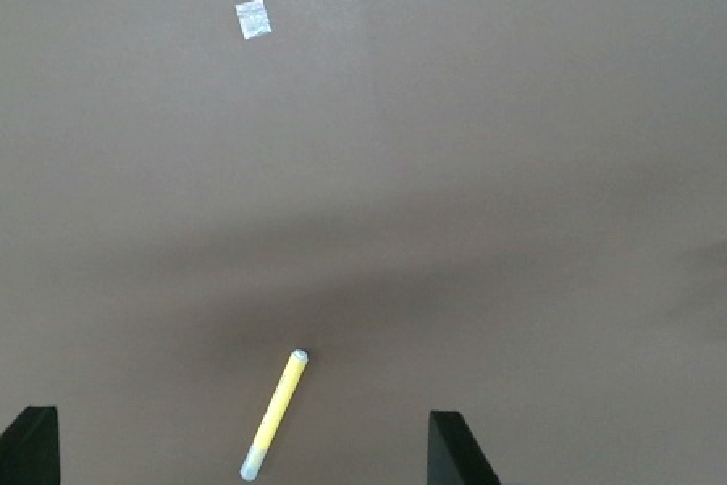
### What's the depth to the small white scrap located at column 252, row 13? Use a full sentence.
The depth of the small white scrap located at column 252, row 13 is 52.6cm.

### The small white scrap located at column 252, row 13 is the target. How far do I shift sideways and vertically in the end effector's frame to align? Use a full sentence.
Aligning the claw with the small white scrap located at column 252, row 13 in the gripper frame takes 1.7cm left and 17.5cm up.

